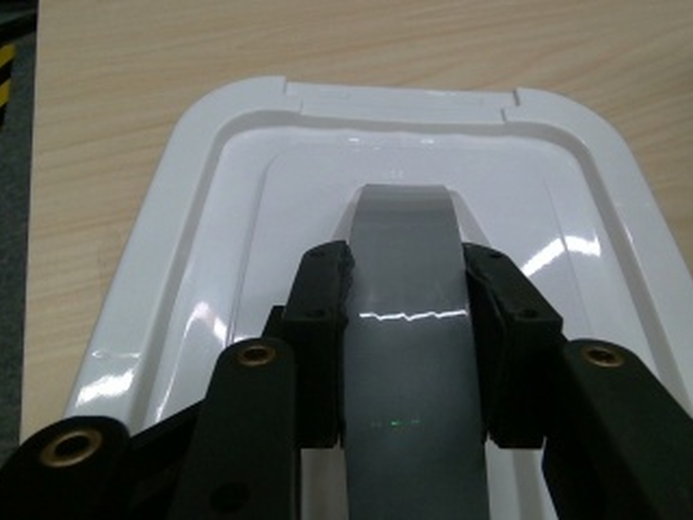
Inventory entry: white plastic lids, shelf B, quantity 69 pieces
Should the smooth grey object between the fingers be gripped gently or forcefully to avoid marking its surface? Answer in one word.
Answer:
Gently
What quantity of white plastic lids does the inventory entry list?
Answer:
69 pieces
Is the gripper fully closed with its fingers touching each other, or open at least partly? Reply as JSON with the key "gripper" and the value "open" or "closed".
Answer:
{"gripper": "open"}
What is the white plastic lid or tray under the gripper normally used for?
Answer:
Covering or holding things
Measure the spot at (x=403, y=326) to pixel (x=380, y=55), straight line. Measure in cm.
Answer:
20.8
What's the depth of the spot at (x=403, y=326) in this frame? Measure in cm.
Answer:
9.0
